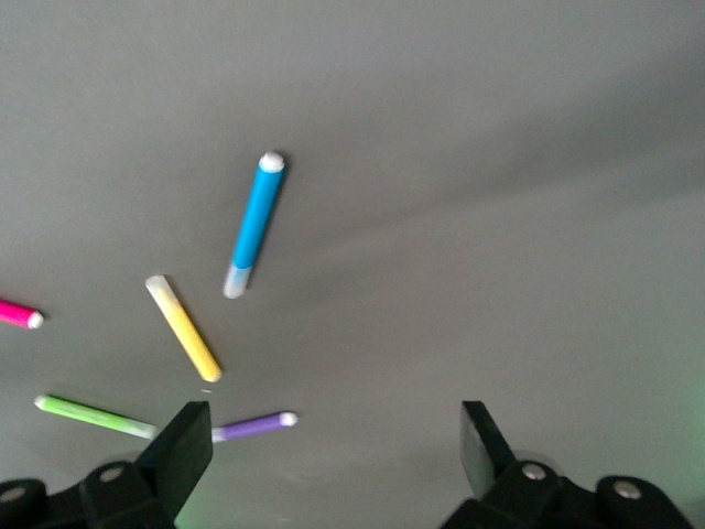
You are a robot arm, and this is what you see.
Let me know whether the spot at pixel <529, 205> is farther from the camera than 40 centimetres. No
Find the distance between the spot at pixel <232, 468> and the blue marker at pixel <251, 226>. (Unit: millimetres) About 403 millimetres
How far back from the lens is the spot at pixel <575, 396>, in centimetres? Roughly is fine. About 40 centimetres
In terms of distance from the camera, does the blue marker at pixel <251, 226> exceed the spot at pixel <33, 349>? No
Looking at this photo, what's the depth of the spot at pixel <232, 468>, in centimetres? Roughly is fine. About 56 centimetres
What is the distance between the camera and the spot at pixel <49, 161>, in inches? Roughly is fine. About 11 inches
